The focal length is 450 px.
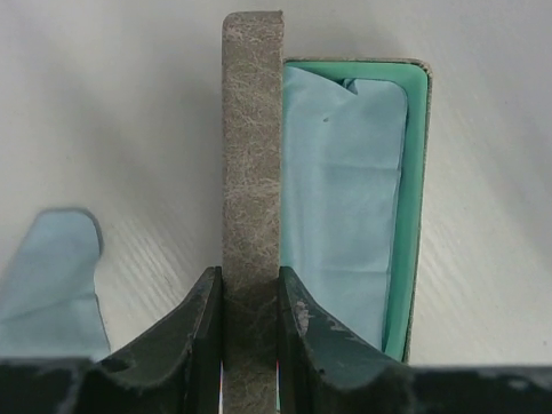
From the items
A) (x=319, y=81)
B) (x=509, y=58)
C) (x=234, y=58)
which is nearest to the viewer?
(x=234, y=58)

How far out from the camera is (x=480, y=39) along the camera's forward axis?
0.227 m

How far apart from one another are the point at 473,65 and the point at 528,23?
0.034m

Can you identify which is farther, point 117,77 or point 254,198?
point 117,77

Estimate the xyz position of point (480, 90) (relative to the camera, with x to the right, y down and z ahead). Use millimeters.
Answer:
(103, -59, 231)

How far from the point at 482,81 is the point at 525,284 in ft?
0.371

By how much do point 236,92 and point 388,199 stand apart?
0.107 meters

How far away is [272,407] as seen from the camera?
12.8 centimetres

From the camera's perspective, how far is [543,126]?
0.781 feet

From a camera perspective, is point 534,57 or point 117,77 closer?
point 117,77

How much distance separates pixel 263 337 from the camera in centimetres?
12.6

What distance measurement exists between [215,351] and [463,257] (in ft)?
0.645

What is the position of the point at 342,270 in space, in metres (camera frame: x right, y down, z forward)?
(0.030, 0.029, 0.204)

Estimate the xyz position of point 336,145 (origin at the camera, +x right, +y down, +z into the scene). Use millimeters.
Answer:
(26, -26, 193)

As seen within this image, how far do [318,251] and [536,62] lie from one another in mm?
151

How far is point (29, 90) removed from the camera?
203 mm

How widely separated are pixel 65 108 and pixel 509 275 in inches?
9.67

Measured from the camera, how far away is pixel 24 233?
8.32 inches

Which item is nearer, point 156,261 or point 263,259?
point 263,259

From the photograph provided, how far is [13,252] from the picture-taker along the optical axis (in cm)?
21.2

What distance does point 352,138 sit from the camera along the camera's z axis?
0.638 ft

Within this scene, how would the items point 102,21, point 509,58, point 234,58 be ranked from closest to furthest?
point 234,58 → point 102,21 → point 509,58

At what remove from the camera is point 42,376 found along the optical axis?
0.032m
